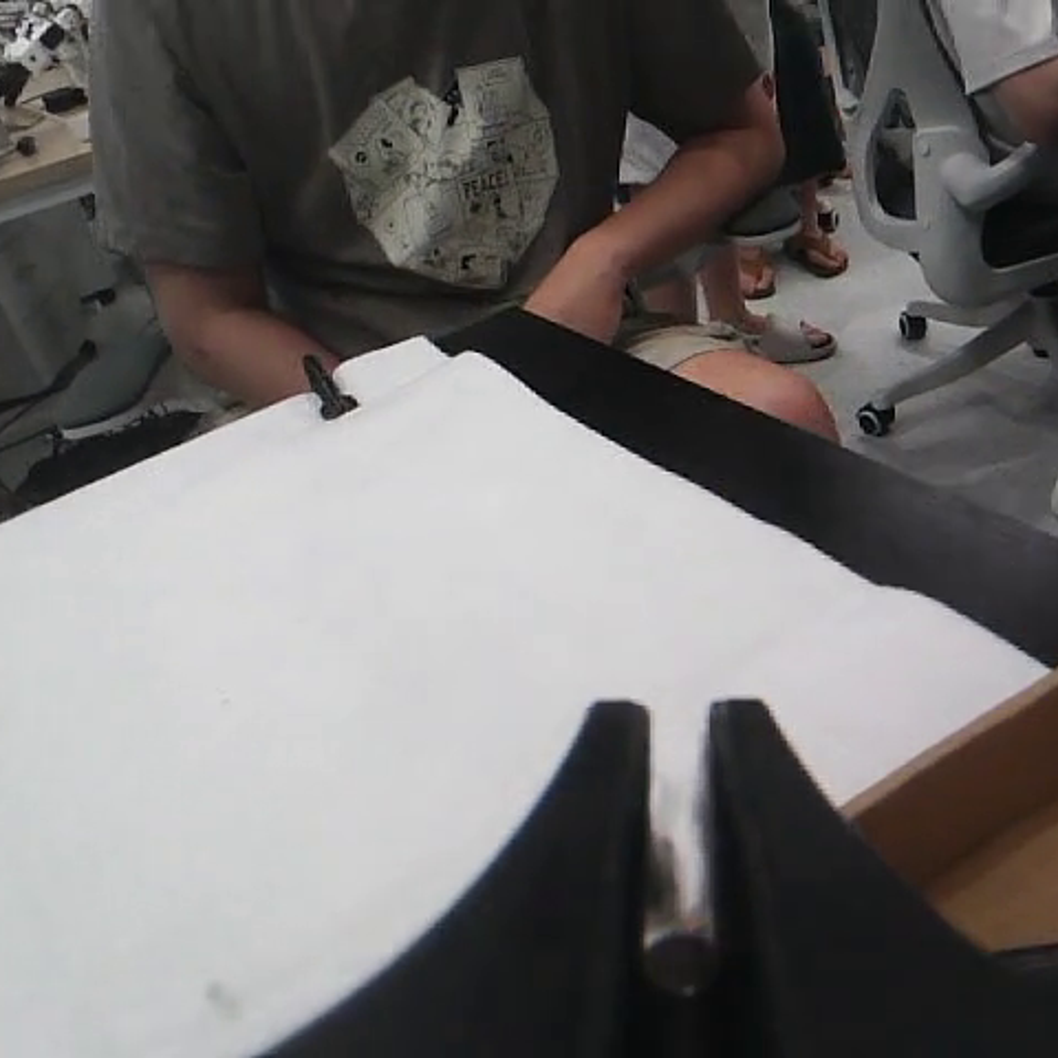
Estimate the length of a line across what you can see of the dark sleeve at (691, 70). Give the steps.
Physical span ≈ 12.5 cm
Opposite edges: (631, 70), (761, 70)
Span in pixels = 761 − 631 = 130 px
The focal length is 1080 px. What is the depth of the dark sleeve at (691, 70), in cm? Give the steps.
Depth = focal length × physical span ÷ span in pixels = 1080 × 12.5 ÷ 130 = 103.8 cm
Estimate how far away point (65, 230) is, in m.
3.35
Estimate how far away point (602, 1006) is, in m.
0.07
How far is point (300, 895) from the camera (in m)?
0.35
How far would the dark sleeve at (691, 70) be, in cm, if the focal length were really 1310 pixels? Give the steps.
Depth = focal length × physical span ÷ span in pixels = 1310 × 12.5 ÷ 130 = 126.0 cm
